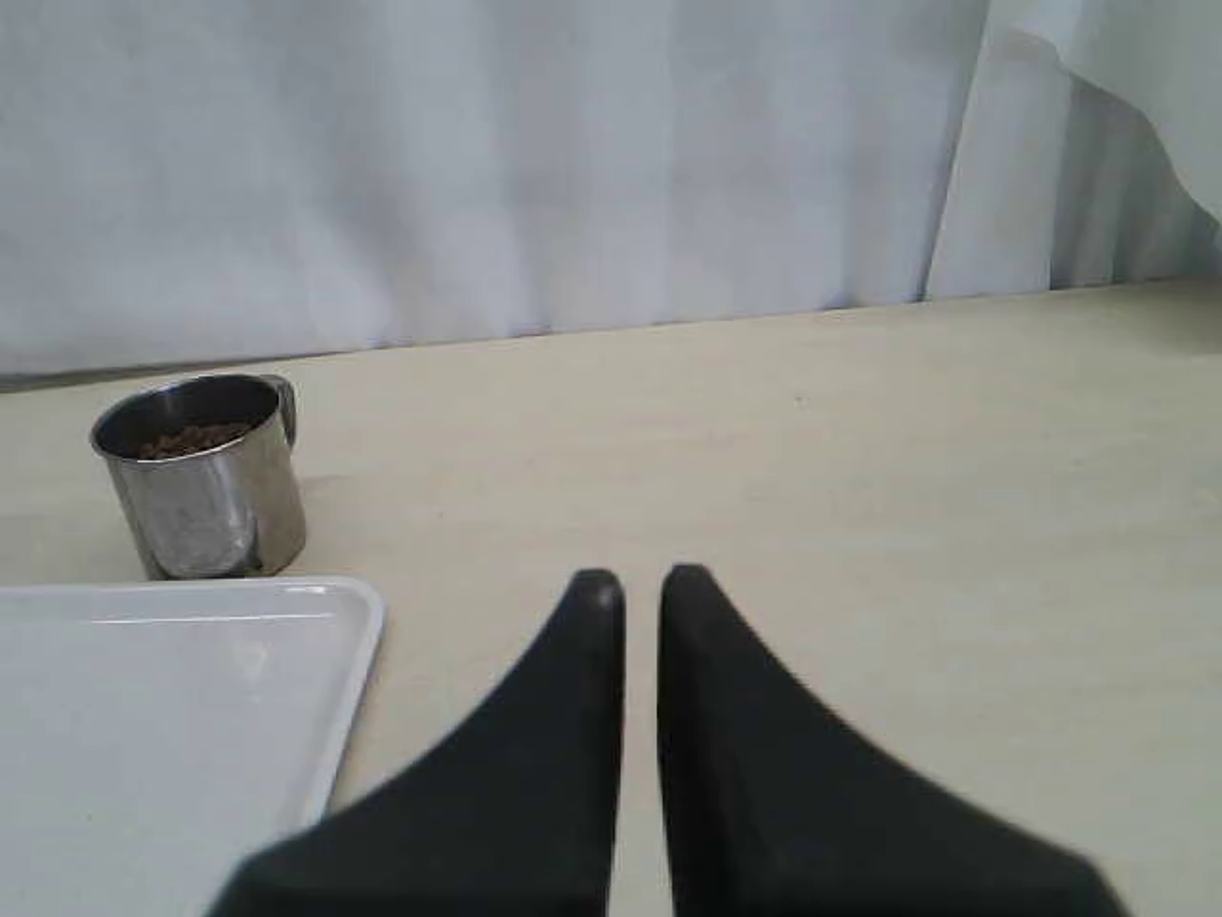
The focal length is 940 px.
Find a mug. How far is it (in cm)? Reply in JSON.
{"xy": [214, 511], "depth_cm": 43.5}
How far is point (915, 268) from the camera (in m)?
0.752
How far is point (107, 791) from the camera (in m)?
0.357
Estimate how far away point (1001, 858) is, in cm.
5.6
